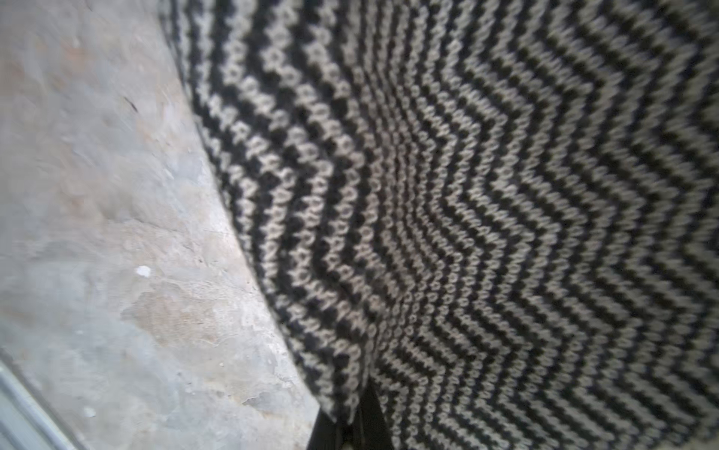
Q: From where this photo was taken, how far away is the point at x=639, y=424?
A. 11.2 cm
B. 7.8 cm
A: A. 11.2 cm
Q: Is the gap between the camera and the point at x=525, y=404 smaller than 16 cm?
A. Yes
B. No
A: A. Yes
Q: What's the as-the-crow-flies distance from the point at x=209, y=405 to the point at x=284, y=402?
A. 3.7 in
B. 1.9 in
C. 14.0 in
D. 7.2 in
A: B. 1.9 in
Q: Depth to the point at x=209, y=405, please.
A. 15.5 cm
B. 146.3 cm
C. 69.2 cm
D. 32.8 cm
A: A. 15.5 cm
